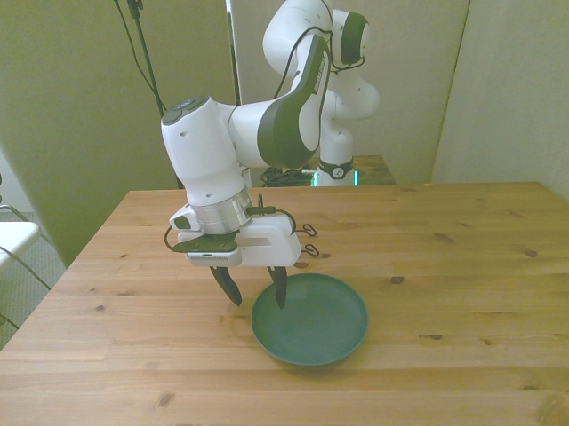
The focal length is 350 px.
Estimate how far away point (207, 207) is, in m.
0.472
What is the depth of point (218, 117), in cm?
44.9
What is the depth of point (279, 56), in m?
0.596
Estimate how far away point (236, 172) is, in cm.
48.3
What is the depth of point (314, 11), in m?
0.624
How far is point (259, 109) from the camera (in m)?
0.477
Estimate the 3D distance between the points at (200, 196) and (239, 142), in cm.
9.5
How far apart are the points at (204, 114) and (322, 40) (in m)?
0.254
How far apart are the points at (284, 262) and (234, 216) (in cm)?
10.0
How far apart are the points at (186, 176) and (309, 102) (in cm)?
19.7
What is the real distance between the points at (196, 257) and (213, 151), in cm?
20.9
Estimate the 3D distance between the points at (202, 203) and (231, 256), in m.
0.112
